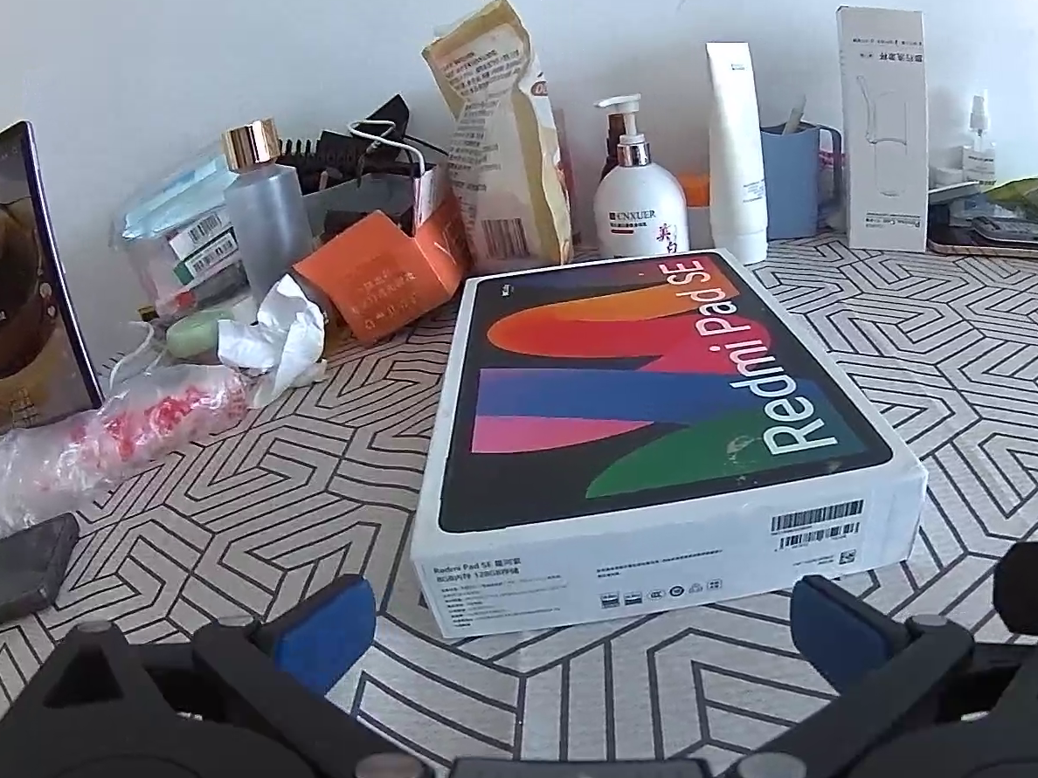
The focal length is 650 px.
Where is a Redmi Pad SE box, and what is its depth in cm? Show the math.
Location: (656, 414)
Opposite edges: (425, 466), (869, 402)
Apparent span = √((869 − 425)² + (466 − 402)²) = 449 px
Physical span ≈ 17.6 cm
Distance from the camera = focal length × physical span ÷ apparent span = 650 × 17.6 ÷ 449 = 25.5 cm
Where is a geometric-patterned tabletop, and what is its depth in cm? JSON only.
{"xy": [1006, 379], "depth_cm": 32.0}
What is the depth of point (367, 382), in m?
0.418
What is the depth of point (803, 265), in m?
0.503
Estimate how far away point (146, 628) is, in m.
0.237
